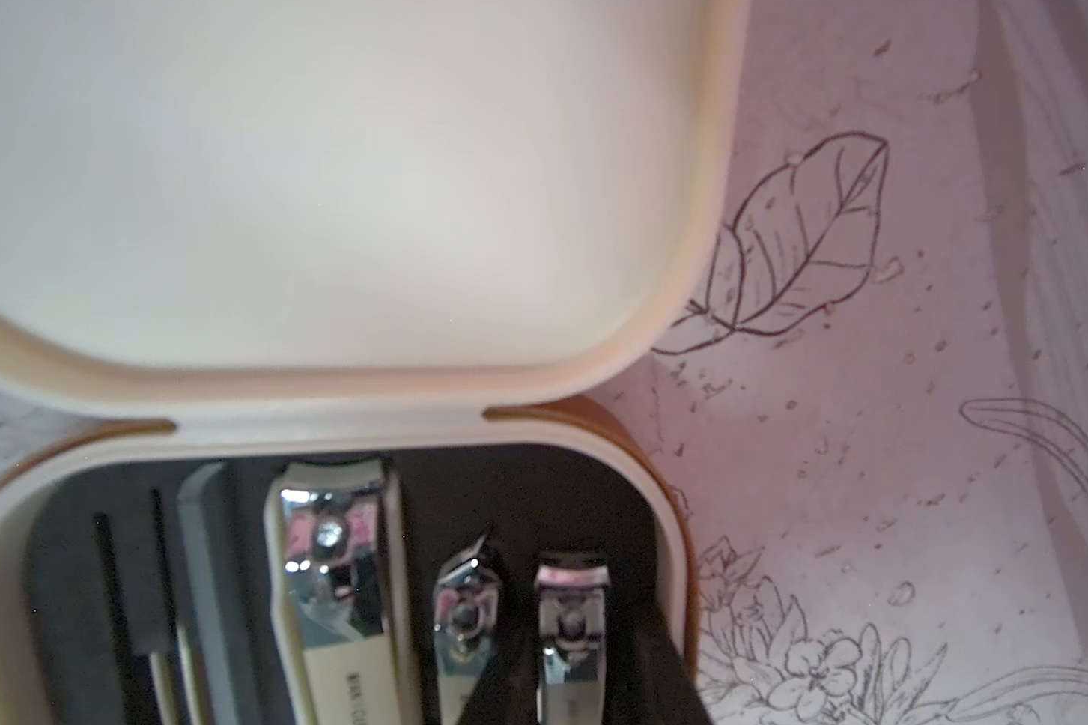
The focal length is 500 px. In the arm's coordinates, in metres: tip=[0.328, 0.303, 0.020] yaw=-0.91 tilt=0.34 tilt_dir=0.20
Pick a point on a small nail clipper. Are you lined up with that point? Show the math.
Small nail clipper: at (571, 677)
Spot straight below the gripper: (585, 637)
Offset right in the picture ≈ -0.004 m
Offset up in the picture ≈ 0.001 m
Picture right, in the arm's axes = (cos(yaw), sin(yaw)) = (cos(-0.91), sin(-0.91)) = (0.614, -0.790)
Picture up, in the arm's axes = (-sin(yaw), cos(yaw)) = (0.790, 0.614)
Move = offset right × picture right + offset up × picture up = -0.004 × (0.614, -0.790) + 0.001 × (0.790, 0.614) = (-0.002, 0.004) m
New position = tip + move = (0.328, 0.303) + (-0.002, 0.004) = (0.326, 0.307) m
Length of the move = √((-0.002)² + 0.004²) = 0.004 m
Lined up (within 0.02 m)? 0.004 < 0.02, so yes
